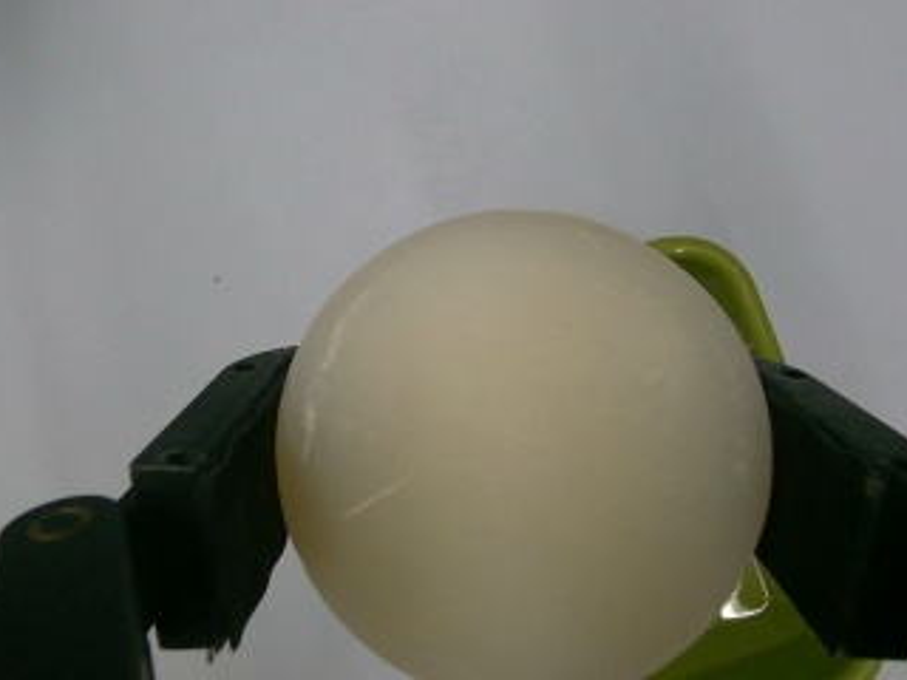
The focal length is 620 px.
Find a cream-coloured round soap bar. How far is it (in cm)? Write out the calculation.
Location: (525, 423)
Endpoints: (279, 446), (769, 446)
Size in the image = 769 − 279 = 490 px
Physical size ≈ 6.3 cm
Distance from the camera = focal length × physical size / size in the image = 620 × 6.3 / 490 = 8.0 cm
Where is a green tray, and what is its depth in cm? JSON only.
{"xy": [763, 644], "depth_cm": 17.2}
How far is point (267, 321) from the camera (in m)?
0.207
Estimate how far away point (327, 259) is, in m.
0.210
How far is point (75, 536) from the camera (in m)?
0.060
